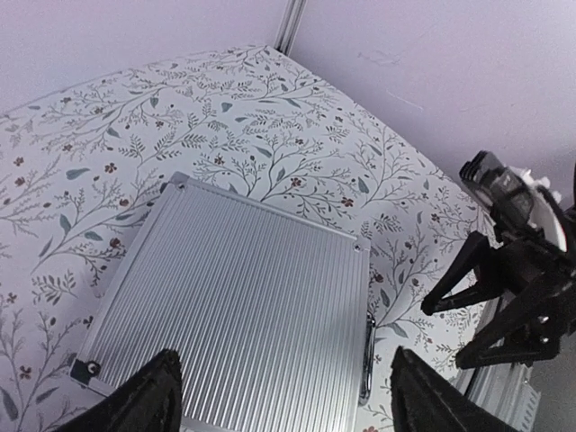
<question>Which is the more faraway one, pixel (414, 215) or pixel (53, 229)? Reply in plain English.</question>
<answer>When pixel (414, 215) and pixel (53, 229) are compared by camera distance, the farther is pixel (414, 215).</answer>
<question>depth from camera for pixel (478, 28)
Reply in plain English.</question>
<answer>Pixel (478, 28) has a depth from the camera of 0.42 m.</answer>
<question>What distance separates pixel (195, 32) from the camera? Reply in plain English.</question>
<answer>From the viewpoint of this photo, pixel (195, 32) is 0.53 m away.</answer>
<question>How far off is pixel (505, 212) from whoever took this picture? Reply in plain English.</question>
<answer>As far as I can tell, pixel (505, 212) is 0.17 m from the camera.</answer>
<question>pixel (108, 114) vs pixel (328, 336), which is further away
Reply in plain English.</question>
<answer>Out of pixel (108, 114) and pixel (328, 336), the one further from the camera is pixel (108, 114).</answer>
